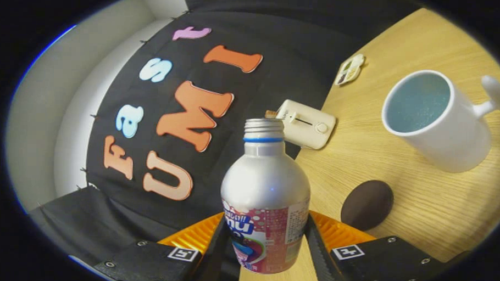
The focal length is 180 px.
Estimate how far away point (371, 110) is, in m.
0.288
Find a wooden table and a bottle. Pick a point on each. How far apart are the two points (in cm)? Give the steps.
Wooden table: at (398, 193), depth ≈ 16.3 cm
Bottle: at (265, 203), depth ≈ 9.9 cm
Offset across the image ≈ 16.4 cm
Depth offset = 16.3 - 9.9 = 6.4 cm
Distance = sqrt(offset across the image^2 + depth offset^2) = sqrt(16.4^2 + 6.4^2) = 17.6 cm
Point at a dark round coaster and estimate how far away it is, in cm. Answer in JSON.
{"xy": [366, 203], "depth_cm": 21.1}
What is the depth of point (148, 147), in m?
0.758
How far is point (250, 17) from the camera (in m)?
0.631
